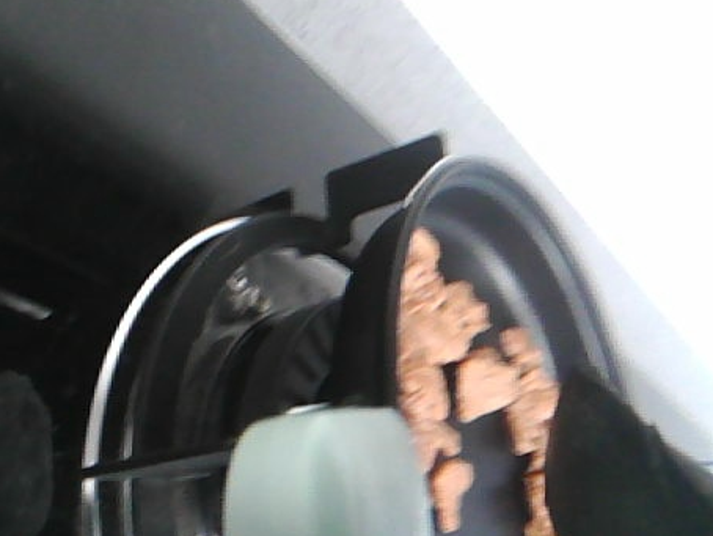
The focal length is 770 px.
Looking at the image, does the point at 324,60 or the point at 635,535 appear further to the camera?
the point at 324,60

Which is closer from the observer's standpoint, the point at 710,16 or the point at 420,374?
the point at 420,374

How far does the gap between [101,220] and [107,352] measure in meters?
0.046

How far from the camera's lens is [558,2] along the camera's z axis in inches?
16.91

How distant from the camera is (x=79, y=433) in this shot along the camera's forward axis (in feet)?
0.670

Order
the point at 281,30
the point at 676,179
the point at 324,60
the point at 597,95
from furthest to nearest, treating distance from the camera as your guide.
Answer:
the point at 676,179, the point at 597,95, the point at 324,60, the point at 281,30

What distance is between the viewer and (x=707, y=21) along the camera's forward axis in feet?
1.425

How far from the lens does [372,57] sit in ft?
1.320

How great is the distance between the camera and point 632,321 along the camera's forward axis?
0.668 meters

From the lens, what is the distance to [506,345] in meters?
0.281

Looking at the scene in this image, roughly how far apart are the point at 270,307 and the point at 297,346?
0.044 meters

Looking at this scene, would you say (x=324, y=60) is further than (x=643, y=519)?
Yes

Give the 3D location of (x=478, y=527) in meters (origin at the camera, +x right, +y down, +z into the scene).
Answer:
(0.036, 0.077, 0.231)

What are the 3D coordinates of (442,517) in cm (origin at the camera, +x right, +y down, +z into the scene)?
(2.3, 6.8, 21.1)

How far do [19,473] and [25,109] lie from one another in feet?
0.504

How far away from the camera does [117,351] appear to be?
20.4 cm

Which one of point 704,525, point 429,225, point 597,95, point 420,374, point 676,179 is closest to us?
point 704,525

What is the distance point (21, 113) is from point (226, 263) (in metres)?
0.073

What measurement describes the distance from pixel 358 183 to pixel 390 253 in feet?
0.308

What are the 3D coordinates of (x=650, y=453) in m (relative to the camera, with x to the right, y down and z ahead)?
(0.032, 0.020, 0.085)

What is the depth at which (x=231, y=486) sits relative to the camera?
3.78 inches

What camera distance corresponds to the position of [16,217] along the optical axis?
0.206 m

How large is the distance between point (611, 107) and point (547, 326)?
0.261 m
